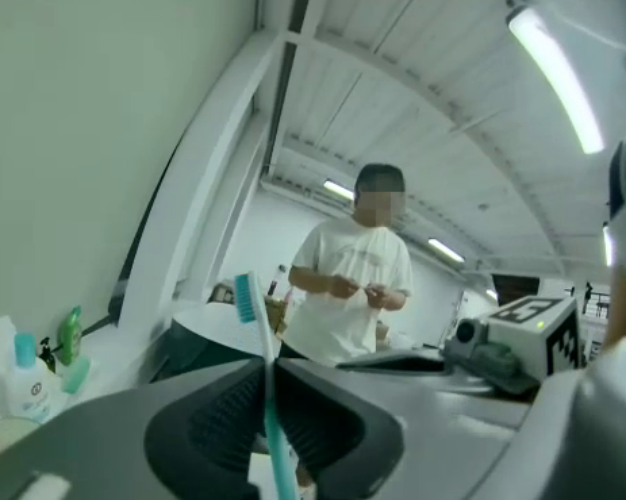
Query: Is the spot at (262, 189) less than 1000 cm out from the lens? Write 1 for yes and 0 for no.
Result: 1
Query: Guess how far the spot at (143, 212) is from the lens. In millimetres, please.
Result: 792 mm.
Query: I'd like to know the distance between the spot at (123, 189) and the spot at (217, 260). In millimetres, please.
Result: Looks like 1997 mm.
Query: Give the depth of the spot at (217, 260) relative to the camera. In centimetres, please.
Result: It's about 246.3 cm away.
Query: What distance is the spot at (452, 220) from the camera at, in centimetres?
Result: Roughly 365.0 cm.
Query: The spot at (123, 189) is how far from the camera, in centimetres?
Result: Its depth is about 57.5 cm.
